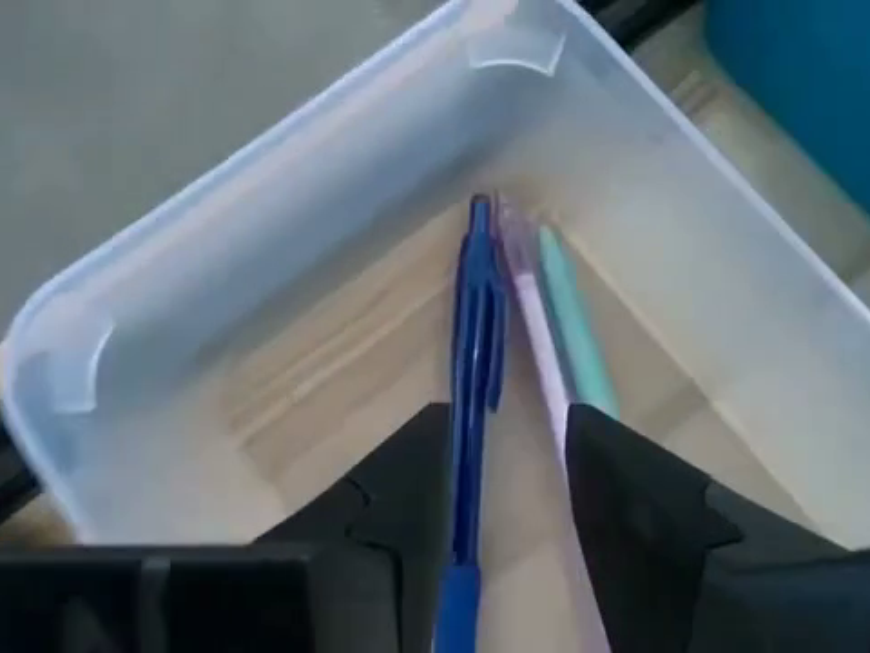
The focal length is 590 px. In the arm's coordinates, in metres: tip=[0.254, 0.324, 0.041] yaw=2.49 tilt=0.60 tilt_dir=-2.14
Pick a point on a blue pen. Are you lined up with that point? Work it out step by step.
Blue pen: pixel (477, 345)
Going straight down, the gripper lands at: (514, 447)
Error right in the image ~ -0.009 m
Error up in the image ~ 0.026 m
Image right, in the arm's axes = (cos(yaw), sin(yaw)) = (cos(2.49), sin(2.49)) = (-0.795, 0.606)
Image up, in the arm's axes = (-sin(yaw), cos(yaw)) = (-0.606, -0.795)
Move = error right * image right + error up * image up = -0.009 * (-0.795, 0.606) + 0.026 * (-0.606, -0.795) = (-0.009, -0.026) m
Goal = tip + move = (0.254, 0.324) + (-0.009, -0.026) = (0.245, 0.298) m
Length of the move = sqrt((-0.009)**2 + (-0.026)**2) = 0.028 m
Lined up (within 0.02 m)? 0.028 >= 0.02, so no
